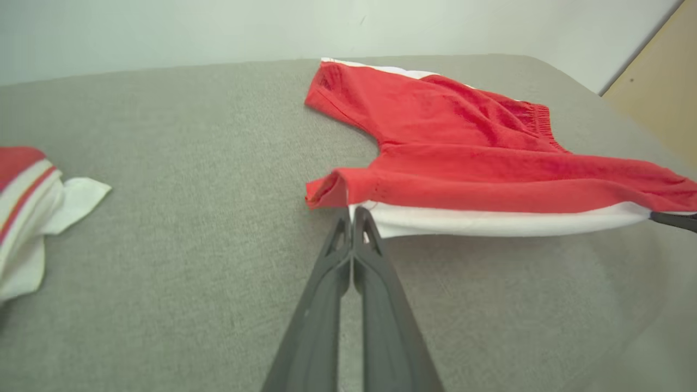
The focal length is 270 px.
Prompt: How far is the spot at x=65, y=122 from where the picture was taken in centimeters?
Response: Somewhere near 23.4 centimetres.

Prompt: Estimate depth: the spot at x=411, y=159. Use centimeters.
Response: Roughly 24.5 centimetres.

Prompt: How much more remote from the camera is the spot at x=431, y=48 than the spot at x=487, y=74 in centimeters?
Response: The spot at x=431, y=48 is farther by 20.3 centimetres.

Prompt: Estimate the camera's range to the spot at x=202, y=309. Use centimeters.
Response: Approximately 15.8 centimetres.

Prompt: How far is it from the spot at x=487, y=74 over to the spot at x=141, y=43 in centimeters?
Response: It's about 57.0 centimetres.

Prompt: I'd like to know which is nearer the camera: the spot at x=180, y=117 or the spot at x=141, y=43.
Response: I'd say the spot at x=180, y=117.

